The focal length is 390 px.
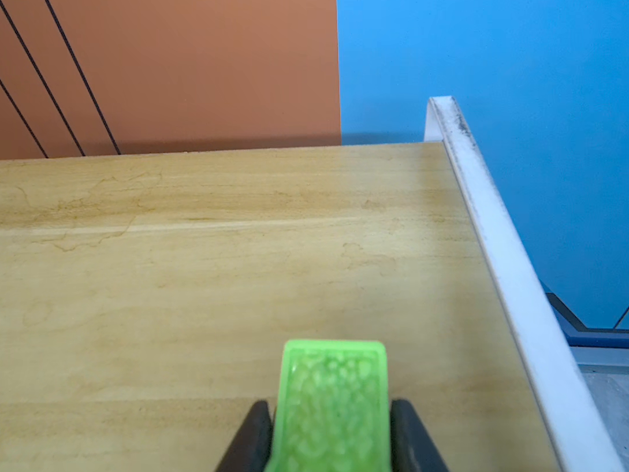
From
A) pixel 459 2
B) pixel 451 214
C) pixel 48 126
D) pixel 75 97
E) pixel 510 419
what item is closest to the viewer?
pixel 510 419

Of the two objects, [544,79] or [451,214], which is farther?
[544,79]

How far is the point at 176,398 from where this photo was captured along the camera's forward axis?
12.5 cm

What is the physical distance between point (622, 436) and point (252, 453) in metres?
0.493

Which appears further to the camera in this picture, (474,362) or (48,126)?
(48,126)

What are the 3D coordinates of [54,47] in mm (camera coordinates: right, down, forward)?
(-195, -134, 290)

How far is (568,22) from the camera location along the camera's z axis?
23.9 centimetres

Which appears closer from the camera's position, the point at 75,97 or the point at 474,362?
the point at 474,362

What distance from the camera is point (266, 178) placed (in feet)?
0.623

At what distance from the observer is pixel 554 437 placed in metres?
0.087

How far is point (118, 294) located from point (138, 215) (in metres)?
0.040

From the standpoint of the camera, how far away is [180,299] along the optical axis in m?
0.149

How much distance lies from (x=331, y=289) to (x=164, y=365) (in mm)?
60

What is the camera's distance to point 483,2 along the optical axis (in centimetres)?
23.6

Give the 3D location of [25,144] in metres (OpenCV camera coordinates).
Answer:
(-0.263, -0.080, 0.360)

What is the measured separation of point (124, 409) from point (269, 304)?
5.2cm

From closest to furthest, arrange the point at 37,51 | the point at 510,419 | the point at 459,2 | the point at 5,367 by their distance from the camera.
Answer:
1. the point at 510,419
2. the point at 5,367
3. the point at 459,2
4. the point at 37,51

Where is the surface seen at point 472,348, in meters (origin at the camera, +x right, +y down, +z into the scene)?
(0.051, 0.033, 0.126)

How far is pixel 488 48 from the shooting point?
0.257 metres

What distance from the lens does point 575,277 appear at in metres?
0.415

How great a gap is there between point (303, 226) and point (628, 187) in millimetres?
324

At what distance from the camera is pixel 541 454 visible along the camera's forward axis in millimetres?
106

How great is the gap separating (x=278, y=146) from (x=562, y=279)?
0.336 m
